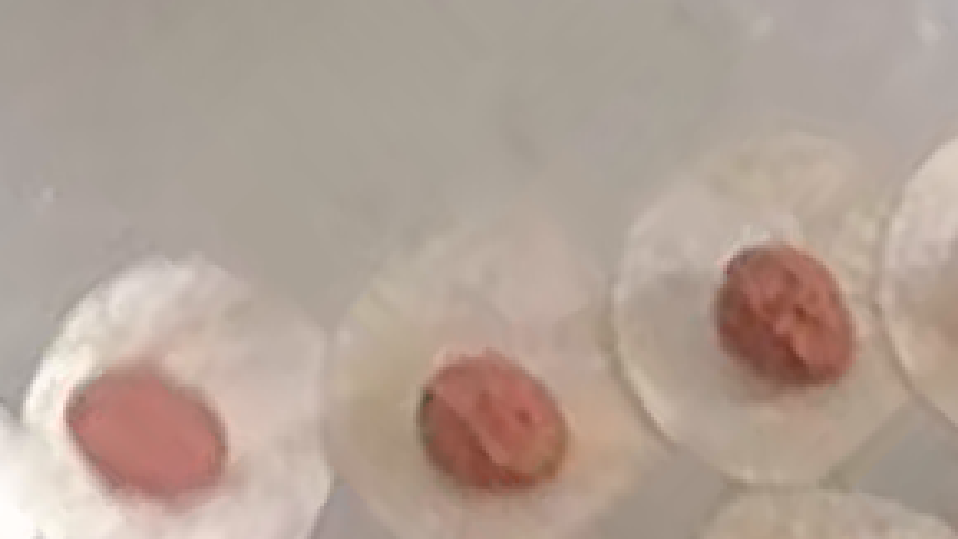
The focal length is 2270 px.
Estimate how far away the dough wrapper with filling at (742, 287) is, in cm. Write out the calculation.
Endpoints: (758, 136), (758, 484)
Physical size ≈ 8.8 cm
Size in pixels = 484 - 136 = 348 px
Distance from the camera = focal length * physical size / size in pixels = 2270 * 8.8 / 348 = 57.4 cm
